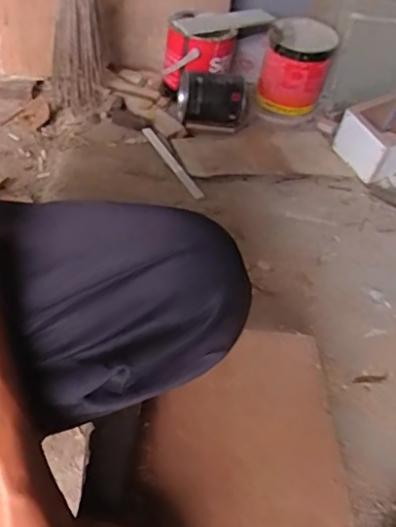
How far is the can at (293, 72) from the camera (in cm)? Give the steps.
Endpoints: (308, 17), (284, 115)
Physical size ≈ 23.2 cm
Size in pixels = sqrt((308 - 284)^2 + (115 - 17)^2) = 101 px
Focal length ≈ 560 px
Depth = focal length * physical size / size in pixels = 560 * 23.2 / 101 = 128.6 cm
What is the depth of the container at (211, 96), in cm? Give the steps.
Endpoints: (176, 100), (246, 100)
Physical size ≈ 15.2 cm
Size in pixels = 246 - 176 = 70 px
Depth = focal length * physical size / size in pixels = 560 * 15.2 / 70 = 121.6 cm
